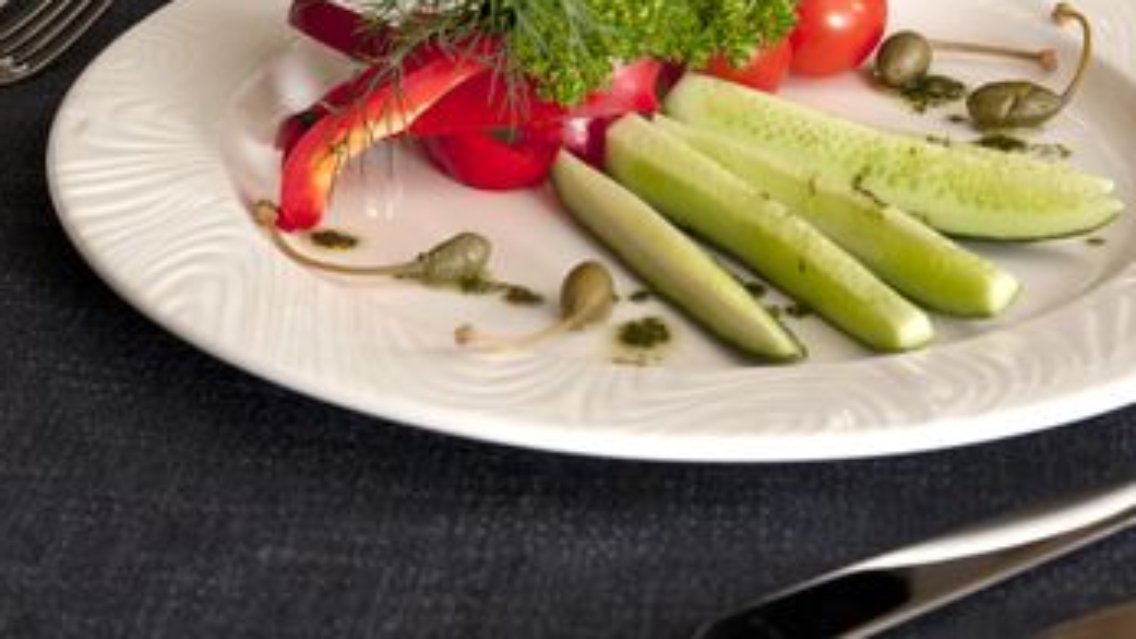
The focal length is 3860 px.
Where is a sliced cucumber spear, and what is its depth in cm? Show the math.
Pixel: (905, 165)
Opposite edges: (666, 96), (1114, 217)
Span in pixels = √((1114 - 666)² + (217 - 96)²) = 464 px
Physical span ≈ 10.1 cm
Distance from the camera = focal length × physical span / span in pixels = 3860 × 10.1 / 464 = 84.0 cm
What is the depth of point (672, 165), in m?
0.847
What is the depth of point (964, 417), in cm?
76.4
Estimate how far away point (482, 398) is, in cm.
77.6
